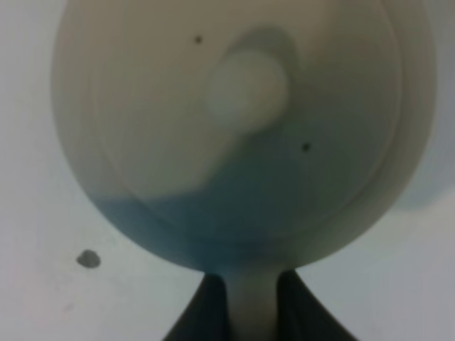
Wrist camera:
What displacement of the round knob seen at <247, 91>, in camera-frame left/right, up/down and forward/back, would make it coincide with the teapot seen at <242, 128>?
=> Left: 0.2 cm, down: 1.1 cm, forward: 0.4 cm.
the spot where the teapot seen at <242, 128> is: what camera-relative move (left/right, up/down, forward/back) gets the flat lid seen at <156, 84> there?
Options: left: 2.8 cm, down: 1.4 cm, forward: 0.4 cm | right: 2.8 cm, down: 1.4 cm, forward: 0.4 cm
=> right: 2.8 cm, down: 1.4 cm, forward: 0.4 cm
